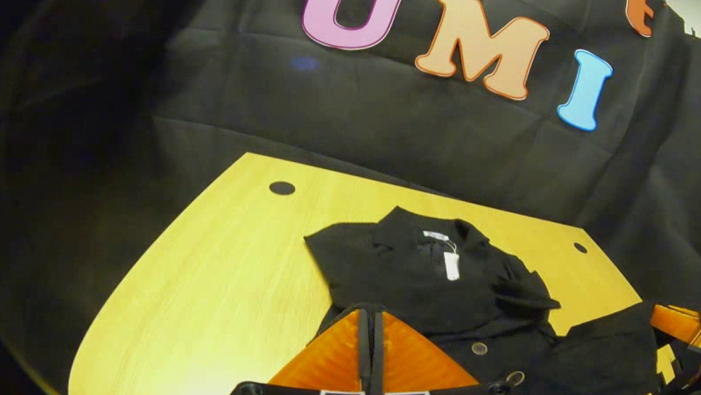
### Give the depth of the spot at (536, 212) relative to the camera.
771 millimeters.

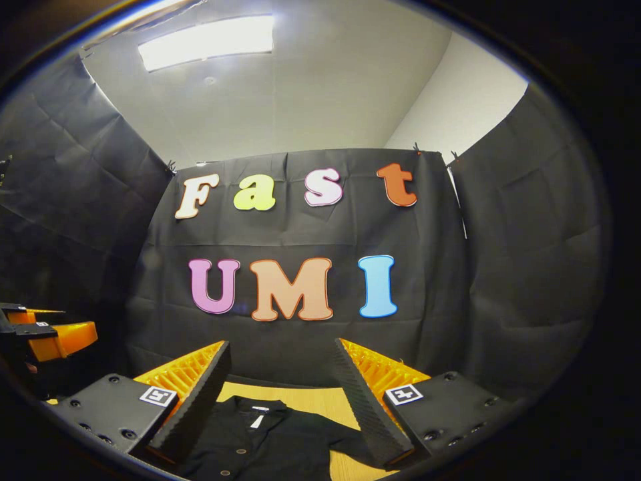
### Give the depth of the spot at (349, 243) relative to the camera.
991 millimeters.

